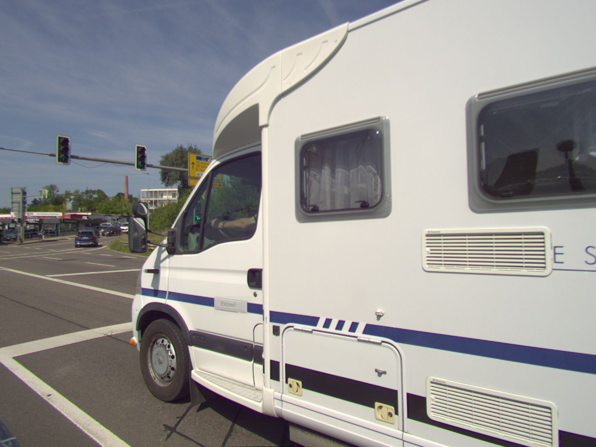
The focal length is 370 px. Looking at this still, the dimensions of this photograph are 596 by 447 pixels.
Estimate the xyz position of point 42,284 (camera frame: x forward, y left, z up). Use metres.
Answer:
(9.92, 7.12, -1.67)

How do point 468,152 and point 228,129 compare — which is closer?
point 468,152

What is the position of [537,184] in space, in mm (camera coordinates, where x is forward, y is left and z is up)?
(1509, -926, 149)

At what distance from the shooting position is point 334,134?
2.00m

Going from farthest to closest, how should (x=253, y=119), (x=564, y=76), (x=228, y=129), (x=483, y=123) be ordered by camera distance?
(x=228, y=129), (x=253, y=119), (x=483, y=123), (x=564, y=76)

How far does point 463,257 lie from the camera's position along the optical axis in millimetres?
1660

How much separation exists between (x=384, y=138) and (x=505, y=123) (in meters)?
0.55

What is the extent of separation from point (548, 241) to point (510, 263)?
6.0 inches

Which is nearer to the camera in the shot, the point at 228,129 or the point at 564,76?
the point at 564,76

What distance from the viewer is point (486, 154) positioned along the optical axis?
1.58 metres

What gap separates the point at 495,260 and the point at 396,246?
39 centimetres

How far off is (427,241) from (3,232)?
54208mm

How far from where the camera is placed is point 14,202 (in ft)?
133

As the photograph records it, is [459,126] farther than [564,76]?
Yes

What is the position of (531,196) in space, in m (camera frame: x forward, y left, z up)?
(1.52, -0.91, 0.10)

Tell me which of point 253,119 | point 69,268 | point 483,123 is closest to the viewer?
point 483,123

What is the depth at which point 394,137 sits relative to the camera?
181 cm

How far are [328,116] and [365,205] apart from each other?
50 centimetres

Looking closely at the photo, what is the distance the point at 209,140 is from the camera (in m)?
2.85

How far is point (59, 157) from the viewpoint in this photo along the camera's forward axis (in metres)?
16.9

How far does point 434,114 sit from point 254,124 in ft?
3.33

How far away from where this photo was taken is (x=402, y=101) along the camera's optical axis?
180 cm

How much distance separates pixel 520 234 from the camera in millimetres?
1558
